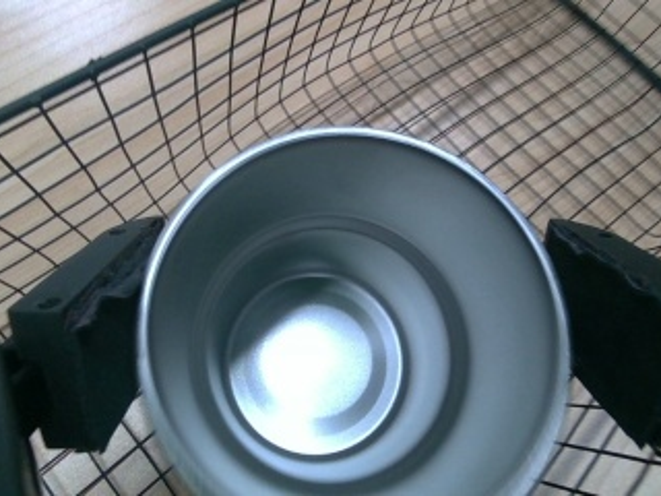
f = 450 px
Operator: Can the camera see the basket right now? True or false?
Robot: true
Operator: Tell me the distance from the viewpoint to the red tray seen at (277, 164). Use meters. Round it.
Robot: I can't spot any red tray.
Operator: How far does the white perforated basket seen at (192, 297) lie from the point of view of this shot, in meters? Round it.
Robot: I can't answer that: there isn't a white perforated basket in the photo.
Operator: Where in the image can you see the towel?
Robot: I can't tell, because I don't see any towel.
